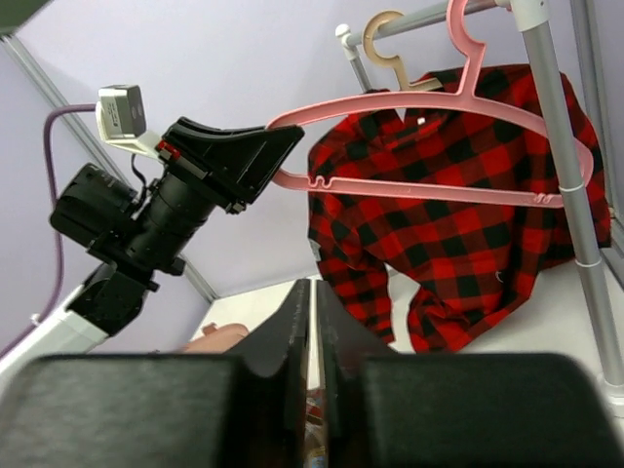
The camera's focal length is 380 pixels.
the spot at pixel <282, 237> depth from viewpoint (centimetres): 117
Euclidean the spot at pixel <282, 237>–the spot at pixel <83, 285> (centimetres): 79
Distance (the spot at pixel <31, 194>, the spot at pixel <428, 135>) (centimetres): 94
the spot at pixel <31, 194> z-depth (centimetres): 93
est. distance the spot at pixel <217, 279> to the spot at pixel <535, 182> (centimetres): 104
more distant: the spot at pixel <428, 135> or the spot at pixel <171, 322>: spot at pixel <171, 322>
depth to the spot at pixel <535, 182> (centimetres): 60
